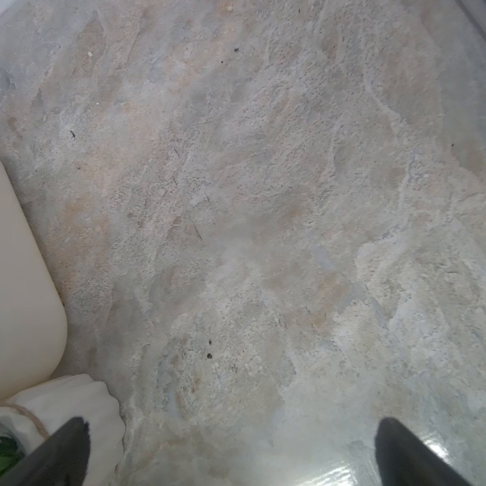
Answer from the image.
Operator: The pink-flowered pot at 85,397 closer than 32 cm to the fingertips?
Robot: yes
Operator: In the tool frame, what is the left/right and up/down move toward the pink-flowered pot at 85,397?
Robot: left 12.5 cm and down 11.5 cm
